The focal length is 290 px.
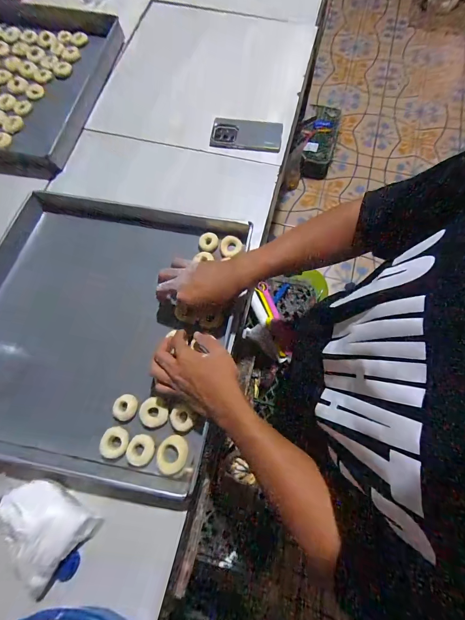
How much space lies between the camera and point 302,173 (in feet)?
5.267

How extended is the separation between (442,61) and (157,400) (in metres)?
2.857

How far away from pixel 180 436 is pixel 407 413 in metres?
0.375

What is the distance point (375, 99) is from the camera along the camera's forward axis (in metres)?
1.840

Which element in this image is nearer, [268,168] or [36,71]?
[268,168]

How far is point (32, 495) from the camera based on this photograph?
0.469 meters

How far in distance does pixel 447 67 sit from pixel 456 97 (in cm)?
25.3

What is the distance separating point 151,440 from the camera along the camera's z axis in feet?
1.649

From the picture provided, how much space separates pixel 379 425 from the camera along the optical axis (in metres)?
0.251

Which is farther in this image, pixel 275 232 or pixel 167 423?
pixel 275 232

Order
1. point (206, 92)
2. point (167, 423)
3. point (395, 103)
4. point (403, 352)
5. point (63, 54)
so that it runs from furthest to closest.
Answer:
point (395, 103) > point (206, 92) > point (63, 54) > point (167, 423) > point (403, 352)

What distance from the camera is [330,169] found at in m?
1.658

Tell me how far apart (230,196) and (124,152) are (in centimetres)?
26.2

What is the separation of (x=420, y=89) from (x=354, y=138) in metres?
0.714

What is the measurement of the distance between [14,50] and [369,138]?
6.169ft

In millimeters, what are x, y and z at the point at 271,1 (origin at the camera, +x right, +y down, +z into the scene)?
(144, -1113, 915)

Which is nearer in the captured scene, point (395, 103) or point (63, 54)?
point (63, 54)

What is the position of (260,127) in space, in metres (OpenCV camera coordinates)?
(0.071, -0.438, 0.638)

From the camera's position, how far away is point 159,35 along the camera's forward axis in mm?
907

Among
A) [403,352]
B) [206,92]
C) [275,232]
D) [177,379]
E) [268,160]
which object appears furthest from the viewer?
[275,232]

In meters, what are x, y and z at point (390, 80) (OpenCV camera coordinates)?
(1.176, -1.689, 1.839)

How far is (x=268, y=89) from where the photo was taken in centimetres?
115.6

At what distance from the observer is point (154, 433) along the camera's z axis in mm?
506
